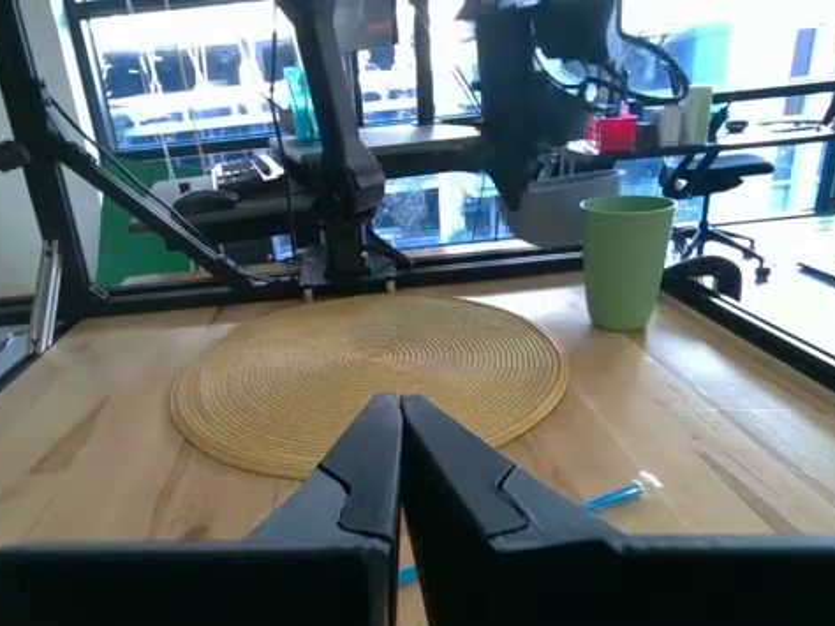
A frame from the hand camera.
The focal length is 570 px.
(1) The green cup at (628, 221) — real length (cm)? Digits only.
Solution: 13.6
